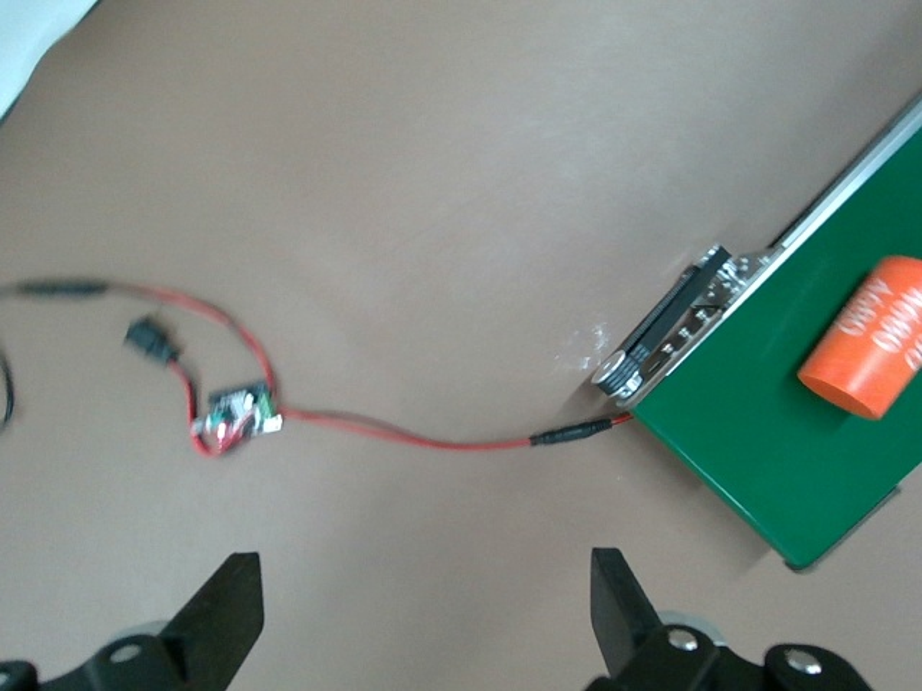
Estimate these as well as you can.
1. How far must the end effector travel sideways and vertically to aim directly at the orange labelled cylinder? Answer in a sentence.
Shift 23.1 centimeters right and 4.6 centimeters up.
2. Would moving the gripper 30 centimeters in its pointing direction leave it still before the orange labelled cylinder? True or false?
False.
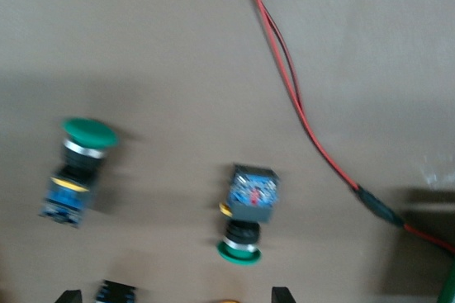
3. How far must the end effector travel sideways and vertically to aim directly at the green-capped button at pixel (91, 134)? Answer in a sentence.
Shift 6.7 centimeters left and 8.5 centimeters up.
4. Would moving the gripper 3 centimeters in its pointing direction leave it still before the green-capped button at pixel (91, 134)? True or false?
True.
